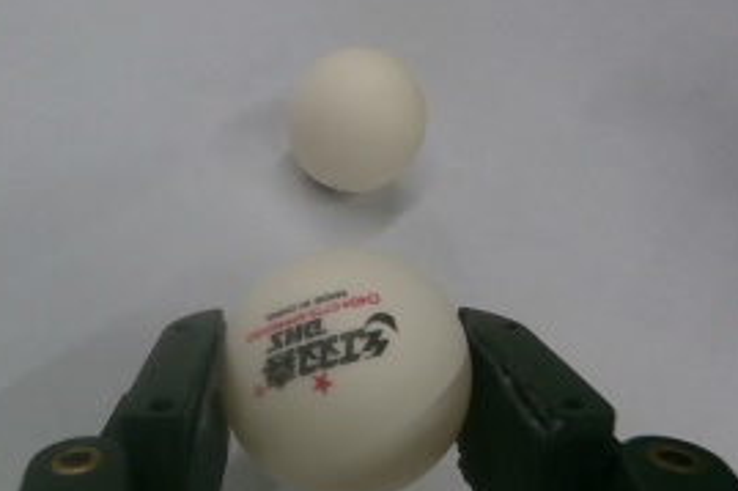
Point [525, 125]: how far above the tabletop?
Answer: Approx. 0.0 cm
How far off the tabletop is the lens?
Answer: Approx. 12.8 cm
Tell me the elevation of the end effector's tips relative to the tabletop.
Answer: Approx. 3.3 cm
